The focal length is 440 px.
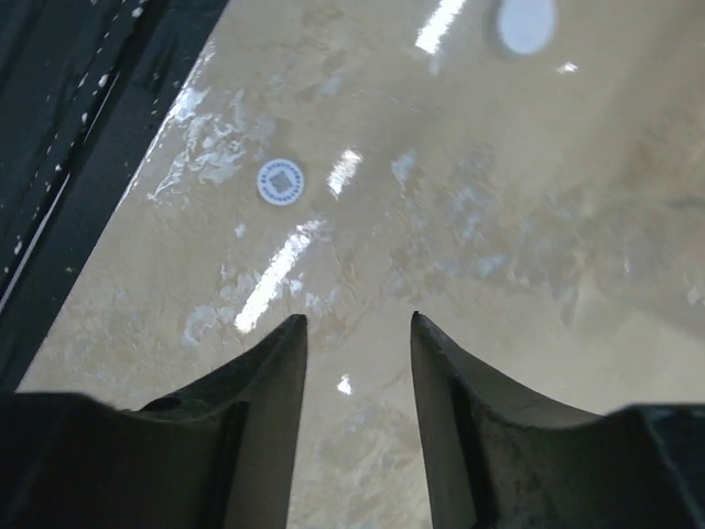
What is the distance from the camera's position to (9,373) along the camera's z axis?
0.287m

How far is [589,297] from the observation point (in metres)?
0.357

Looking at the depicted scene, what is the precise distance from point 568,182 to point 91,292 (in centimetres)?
34.2

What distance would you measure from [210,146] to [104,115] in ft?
0.201

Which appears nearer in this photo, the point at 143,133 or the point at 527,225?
the point at 143,133

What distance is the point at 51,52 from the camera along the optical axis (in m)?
0.231

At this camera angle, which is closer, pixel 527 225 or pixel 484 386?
pixel 484 386

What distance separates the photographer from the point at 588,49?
29.2 cm

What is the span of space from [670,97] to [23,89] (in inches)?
16.54

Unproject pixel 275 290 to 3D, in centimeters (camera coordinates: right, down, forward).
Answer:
(-6.0, 1.3, 30.4)

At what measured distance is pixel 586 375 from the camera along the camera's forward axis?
0.384 metres

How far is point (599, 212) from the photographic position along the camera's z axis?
334 millimetres

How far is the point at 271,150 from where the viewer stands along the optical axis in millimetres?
274

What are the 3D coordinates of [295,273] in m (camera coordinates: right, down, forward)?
(-0.046, 0.002, 0.303)

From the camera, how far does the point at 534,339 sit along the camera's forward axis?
1.182 ft

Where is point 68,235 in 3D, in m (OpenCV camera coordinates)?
(-0.182, -0.022, 0.267)

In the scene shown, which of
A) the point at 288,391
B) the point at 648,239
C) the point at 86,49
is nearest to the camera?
the point at 288,391

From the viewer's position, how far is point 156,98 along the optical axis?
0.253m

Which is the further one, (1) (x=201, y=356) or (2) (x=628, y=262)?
(2) (x=628, y=262)

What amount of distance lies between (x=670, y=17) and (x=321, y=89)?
247 millimetres

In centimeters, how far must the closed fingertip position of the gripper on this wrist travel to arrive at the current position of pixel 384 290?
17.1

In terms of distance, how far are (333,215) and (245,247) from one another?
0.206 ft

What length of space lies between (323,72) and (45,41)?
0.150 metres

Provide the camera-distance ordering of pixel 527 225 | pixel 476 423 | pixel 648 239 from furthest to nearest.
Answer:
pixel 648 239 → pixel 527 225 → pixel 476 423

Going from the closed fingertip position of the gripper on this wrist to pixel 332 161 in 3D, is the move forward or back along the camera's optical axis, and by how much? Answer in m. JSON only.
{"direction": "forward", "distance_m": 0.134}

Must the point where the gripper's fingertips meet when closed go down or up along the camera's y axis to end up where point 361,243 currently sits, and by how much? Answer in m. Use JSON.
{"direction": "up", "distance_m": 0.038}

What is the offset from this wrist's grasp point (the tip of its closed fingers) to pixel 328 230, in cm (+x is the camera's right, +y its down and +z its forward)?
(-2.1, -4.5, 14.8)
